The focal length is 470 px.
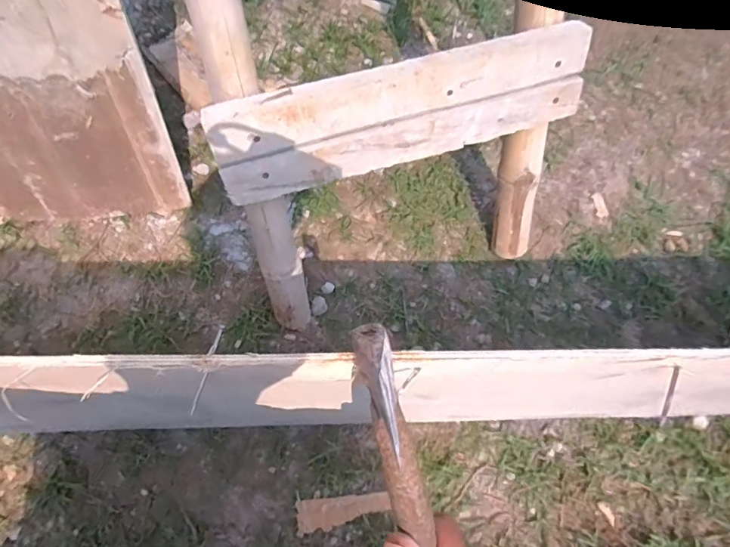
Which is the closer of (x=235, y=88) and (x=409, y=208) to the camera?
(x=235, y=88)

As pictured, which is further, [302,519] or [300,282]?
[300,282]

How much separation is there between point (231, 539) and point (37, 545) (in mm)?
229

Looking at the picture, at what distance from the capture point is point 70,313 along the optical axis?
0.693 m

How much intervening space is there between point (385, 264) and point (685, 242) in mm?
523

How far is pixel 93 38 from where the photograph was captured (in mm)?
551

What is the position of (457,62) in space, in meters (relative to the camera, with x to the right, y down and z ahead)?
(0.095, -0.216, 0.484)

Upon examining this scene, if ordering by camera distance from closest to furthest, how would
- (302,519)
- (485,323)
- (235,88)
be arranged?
(235,88)
(302,519)
(485,323)

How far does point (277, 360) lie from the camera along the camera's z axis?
0.352 meters

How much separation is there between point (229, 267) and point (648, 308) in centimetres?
65.8

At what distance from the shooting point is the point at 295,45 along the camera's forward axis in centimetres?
94.3

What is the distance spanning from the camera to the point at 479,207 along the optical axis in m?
0.788

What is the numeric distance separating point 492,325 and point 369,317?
0.187 meters

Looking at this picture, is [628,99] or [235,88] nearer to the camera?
[235,88]

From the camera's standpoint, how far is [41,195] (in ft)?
2.311

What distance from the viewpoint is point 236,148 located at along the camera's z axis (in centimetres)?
46.7

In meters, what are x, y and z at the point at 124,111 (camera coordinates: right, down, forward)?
(-0.319, -0.215, 0.627)

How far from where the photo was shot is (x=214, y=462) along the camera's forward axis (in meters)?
0.619

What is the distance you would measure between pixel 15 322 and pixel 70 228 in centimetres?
16.0

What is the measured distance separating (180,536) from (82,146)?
1.739ft

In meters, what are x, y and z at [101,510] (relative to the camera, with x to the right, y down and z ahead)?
(-0.323, 0.291, 0.580)

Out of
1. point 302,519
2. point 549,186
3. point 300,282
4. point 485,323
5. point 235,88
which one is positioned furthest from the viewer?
point 549,186

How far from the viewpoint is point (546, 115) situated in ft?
1.818
